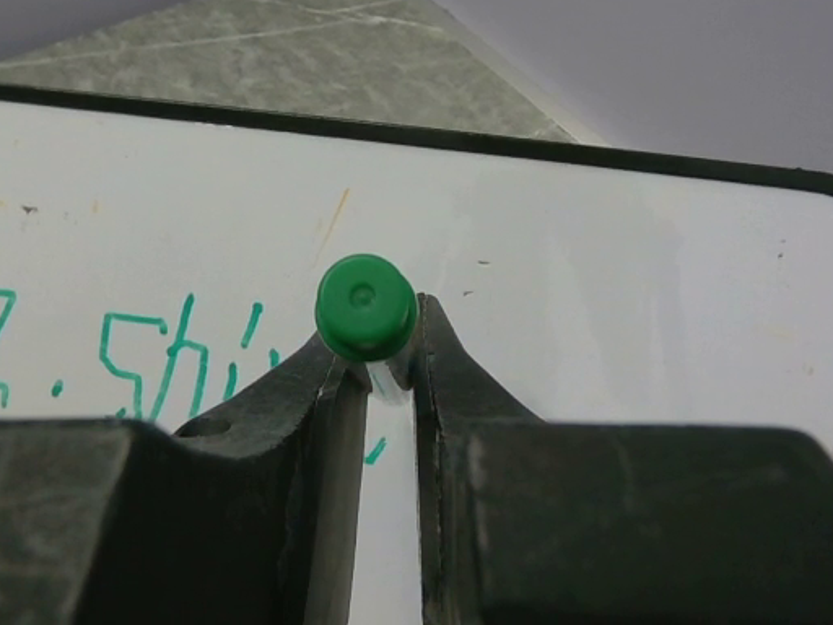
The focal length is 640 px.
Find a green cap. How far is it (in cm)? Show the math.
Pixel: (363, 301)
Edge pixels: (366, 254), (366, 360)
Span in pixels = 360 − 254 = 106 px
True span ≈ 1.5 cm
Depth = focal length × true span / span in pixels = 640 × 1.5 / 106 = 9.1 cm
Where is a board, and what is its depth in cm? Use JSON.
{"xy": [96, 256], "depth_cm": 21.3}
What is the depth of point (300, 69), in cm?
55.2
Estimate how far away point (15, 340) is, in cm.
21.6
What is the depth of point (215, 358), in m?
0.208
